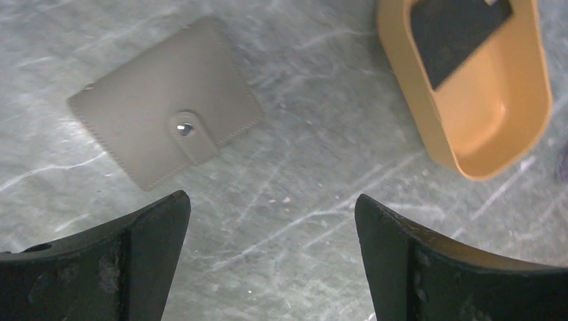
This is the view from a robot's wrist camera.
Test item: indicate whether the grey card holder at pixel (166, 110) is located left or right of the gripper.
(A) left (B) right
(A)
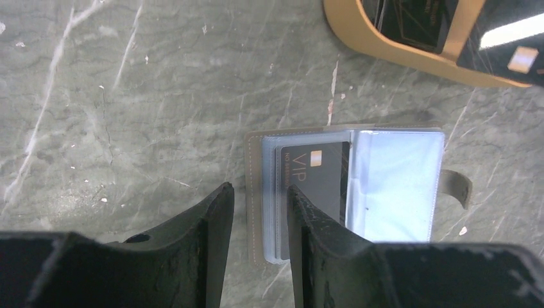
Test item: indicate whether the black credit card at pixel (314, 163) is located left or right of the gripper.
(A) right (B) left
(A)
